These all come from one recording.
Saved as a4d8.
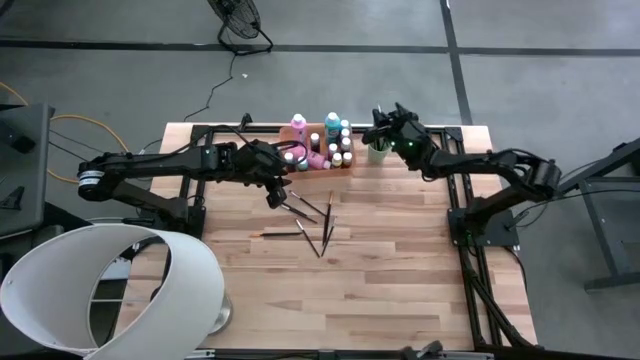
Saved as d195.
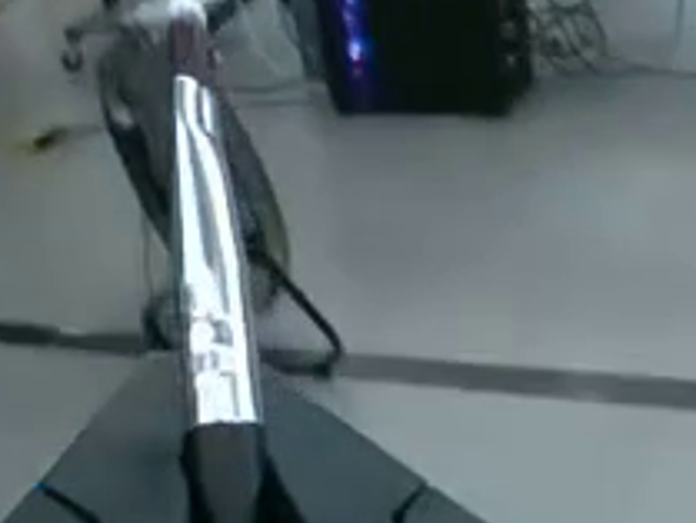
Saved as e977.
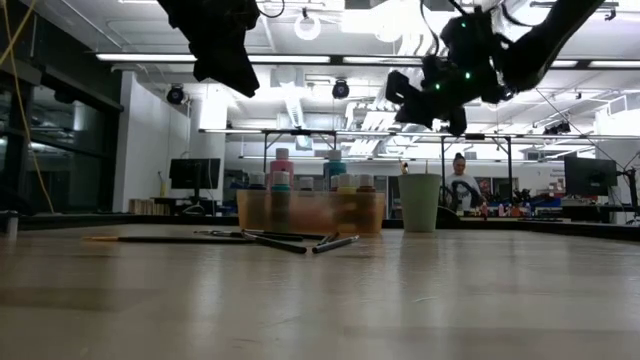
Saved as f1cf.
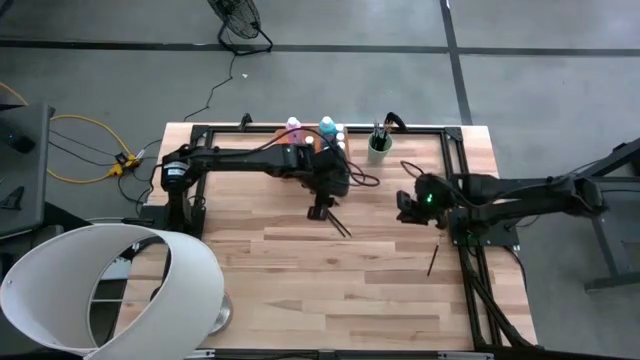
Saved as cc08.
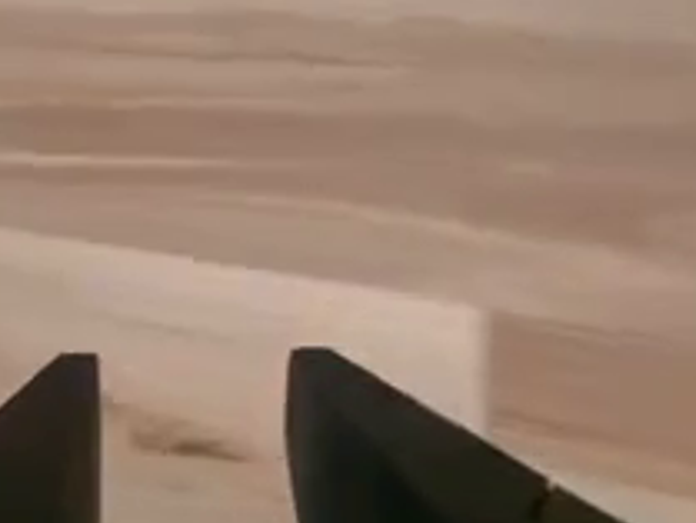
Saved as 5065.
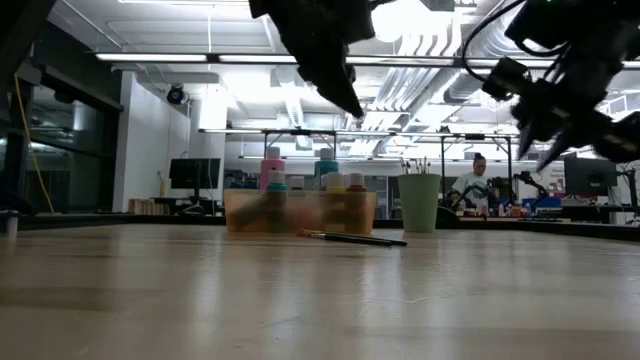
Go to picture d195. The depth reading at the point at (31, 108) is 10 feet.
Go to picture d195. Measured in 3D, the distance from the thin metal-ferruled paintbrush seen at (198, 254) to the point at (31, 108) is 11 feet.
